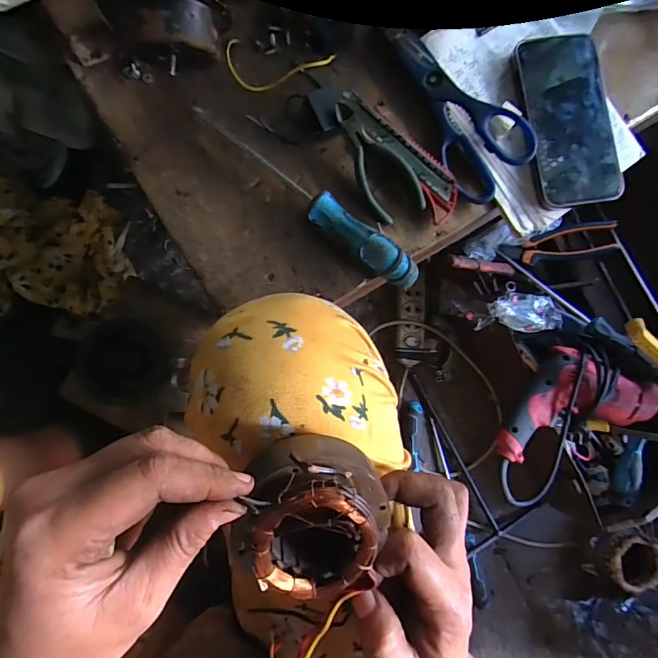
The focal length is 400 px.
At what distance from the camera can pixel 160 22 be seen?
303 mm

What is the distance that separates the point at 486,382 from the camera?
2.200 feet

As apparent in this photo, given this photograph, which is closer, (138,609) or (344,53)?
(138,609)

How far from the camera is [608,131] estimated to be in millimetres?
376

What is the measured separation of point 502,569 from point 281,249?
0.660 meters

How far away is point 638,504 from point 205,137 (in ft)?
2.358

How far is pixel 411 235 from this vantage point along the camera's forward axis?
380 mm

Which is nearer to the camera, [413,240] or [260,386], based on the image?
[260,386]

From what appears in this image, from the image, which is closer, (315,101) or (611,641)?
(315,101)

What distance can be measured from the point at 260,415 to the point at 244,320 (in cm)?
5.6

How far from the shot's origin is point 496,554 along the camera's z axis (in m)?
0.682

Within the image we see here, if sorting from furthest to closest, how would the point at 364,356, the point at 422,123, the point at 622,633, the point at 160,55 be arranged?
the point at 622,633 → the point at 422,123 → the point at 160,55 → the point at 364,356

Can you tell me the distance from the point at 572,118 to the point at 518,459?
0.401 meters

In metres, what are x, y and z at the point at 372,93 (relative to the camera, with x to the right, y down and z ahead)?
(0.041, -0.226, 0.388)

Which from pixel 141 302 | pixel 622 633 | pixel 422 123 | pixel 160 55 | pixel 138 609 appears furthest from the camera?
pixel 622 633

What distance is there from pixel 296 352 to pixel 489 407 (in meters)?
0.538

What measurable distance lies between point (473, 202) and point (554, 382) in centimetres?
29.2

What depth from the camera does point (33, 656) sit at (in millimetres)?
145

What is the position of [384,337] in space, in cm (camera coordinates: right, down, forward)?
(9.6, 1.4, 70.3)

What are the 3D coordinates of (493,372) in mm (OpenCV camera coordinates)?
(271, 72, 667)

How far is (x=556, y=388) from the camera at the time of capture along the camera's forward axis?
539 mm

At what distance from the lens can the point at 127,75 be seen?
37.1 centimetres

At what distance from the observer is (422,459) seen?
0.686 metres
